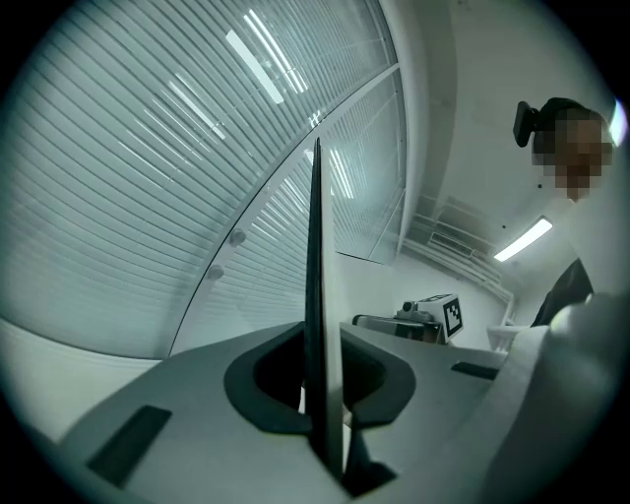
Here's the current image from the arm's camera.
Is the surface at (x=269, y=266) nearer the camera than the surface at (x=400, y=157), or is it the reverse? The surface at (x=269, y=266).
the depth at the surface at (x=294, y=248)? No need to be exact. Approx. 0.55 metres.
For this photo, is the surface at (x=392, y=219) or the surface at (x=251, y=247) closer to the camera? The surface at (x=251, y=247).
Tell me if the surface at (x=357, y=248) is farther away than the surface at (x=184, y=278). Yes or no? Yes.
